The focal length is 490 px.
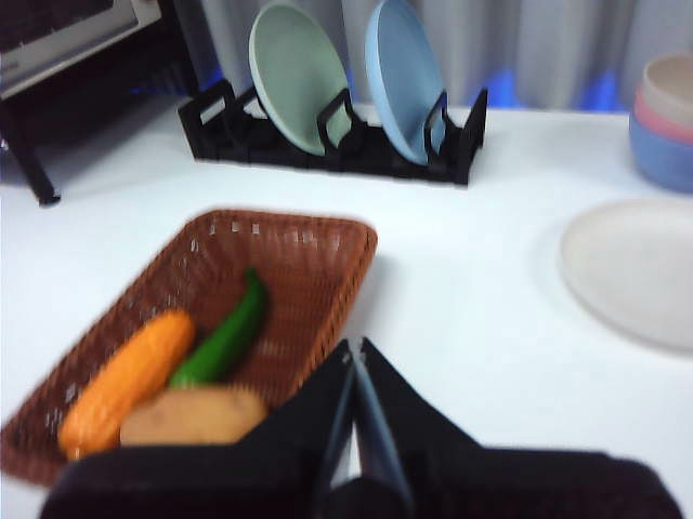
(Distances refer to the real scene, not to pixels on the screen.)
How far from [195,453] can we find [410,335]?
380mm

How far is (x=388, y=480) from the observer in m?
0.086

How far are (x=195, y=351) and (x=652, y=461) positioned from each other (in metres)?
0.331

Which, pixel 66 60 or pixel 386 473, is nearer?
pixel 386 473

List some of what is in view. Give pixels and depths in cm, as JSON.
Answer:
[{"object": "orange corn", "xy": [128, 380], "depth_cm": 34.6}, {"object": "tan potato", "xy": [192, 416], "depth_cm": 30.3}, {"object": "green cucumber", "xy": [225, 335], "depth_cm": 38.6}]

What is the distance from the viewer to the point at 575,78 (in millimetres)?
699

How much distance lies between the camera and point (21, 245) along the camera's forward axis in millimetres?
590

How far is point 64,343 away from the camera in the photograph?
45.9 cm

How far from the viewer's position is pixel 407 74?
0.617 metres

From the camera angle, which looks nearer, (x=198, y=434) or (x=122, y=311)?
(x=198, y=434)

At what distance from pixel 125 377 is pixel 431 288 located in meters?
0.272

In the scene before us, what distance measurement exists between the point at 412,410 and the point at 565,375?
0.334 meters

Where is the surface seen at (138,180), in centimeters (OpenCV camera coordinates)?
(-30.4, -10.9, 68.6)

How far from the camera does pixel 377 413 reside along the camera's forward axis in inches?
3.61

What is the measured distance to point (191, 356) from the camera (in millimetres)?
389

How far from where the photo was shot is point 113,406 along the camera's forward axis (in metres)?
0.329

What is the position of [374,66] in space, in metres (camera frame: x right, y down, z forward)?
(0.020, -0.202, 0.516)

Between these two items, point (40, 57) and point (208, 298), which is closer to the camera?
point (208, 298)
